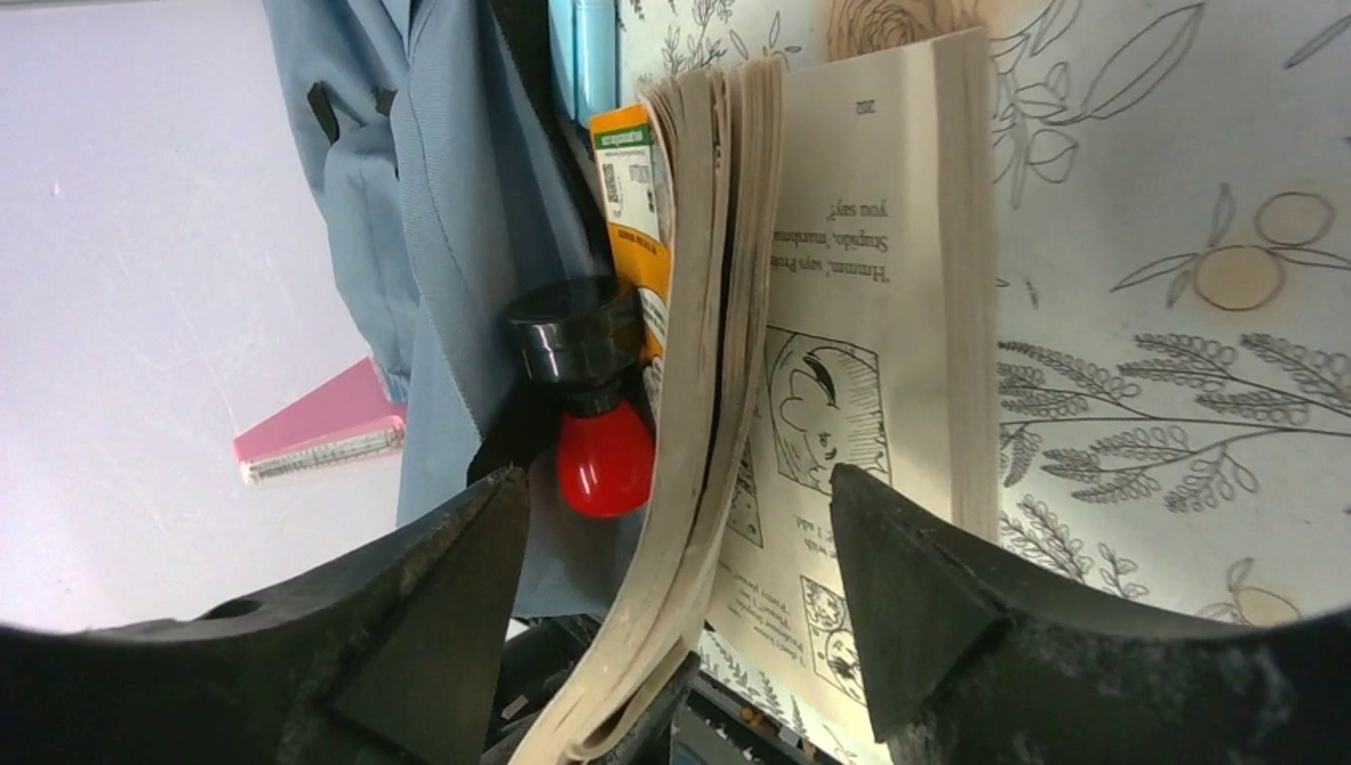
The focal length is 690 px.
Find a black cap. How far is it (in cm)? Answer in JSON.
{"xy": [577, 335], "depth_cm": 20.7}
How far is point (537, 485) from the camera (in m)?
0.24
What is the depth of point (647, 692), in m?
0.19
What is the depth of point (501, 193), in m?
0.23
